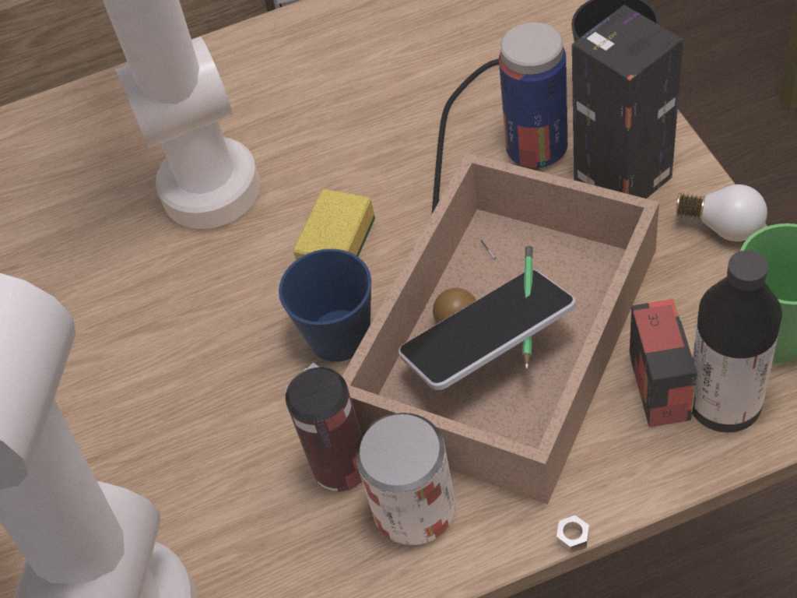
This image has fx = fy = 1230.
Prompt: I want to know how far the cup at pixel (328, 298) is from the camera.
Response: 122.2 cm

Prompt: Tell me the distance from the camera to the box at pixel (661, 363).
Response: 106.1 cm

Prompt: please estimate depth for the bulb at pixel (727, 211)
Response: 119.1 cm

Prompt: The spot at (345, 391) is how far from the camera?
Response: 102.5 cm

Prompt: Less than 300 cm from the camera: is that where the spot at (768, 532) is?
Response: yes

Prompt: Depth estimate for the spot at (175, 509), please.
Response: 113.0 cm

